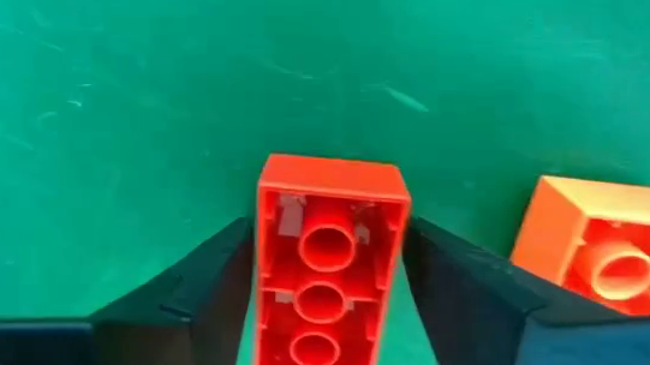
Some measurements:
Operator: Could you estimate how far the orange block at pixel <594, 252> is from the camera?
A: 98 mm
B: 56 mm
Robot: A: 98 mm
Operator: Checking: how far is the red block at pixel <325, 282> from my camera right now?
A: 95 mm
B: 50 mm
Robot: A: 95 mm
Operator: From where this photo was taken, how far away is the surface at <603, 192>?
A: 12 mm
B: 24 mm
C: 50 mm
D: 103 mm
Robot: D: 103 mm
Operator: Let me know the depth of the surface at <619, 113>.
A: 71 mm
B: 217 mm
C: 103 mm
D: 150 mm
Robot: C: 103 mm
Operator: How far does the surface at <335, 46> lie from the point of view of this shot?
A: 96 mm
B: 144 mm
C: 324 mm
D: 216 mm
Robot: A: 96 mm
